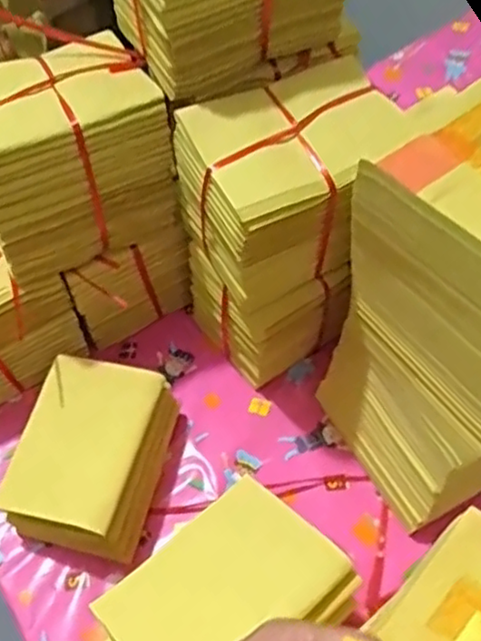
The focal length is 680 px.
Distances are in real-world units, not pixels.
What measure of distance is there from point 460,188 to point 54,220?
32.1 cm

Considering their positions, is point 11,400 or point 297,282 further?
point 11,400

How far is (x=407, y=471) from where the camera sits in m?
0.592

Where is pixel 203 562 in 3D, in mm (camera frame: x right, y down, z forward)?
(-28, 185, 518)

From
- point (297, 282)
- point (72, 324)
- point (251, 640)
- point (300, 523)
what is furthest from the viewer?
point (72, 324)

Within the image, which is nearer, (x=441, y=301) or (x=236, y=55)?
(x=441, y=301)

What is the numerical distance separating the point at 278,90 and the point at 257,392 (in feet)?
0.995

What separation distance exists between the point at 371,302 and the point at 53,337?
0.320 m

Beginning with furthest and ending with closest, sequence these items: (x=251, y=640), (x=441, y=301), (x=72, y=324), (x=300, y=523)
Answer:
(x=72, y=324), (x=300, y=523), (x=441, y=301), (x=251, y=640)

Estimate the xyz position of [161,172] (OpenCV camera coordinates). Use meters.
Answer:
(-0.068, -0.128, 0.588)

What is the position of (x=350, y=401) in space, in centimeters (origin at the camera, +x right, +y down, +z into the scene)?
(10.2, 7.6, 64.4)

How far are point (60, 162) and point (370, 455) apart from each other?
0.372 m

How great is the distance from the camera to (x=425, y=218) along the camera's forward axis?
0.429 meters

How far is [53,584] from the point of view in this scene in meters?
0.597

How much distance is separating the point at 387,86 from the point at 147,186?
50.5cm

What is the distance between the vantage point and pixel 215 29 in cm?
50.9

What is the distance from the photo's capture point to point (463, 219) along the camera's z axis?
1.365 ft

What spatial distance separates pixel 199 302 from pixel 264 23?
0.279 metres

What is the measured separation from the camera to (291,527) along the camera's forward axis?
20.64 inches

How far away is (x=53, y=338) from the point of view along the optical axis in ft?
2.209

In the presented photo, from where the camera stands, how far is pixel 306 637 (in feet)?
1.030

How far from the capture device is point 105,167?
0.553 meters

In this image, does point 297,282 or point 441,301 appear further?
point 297,282
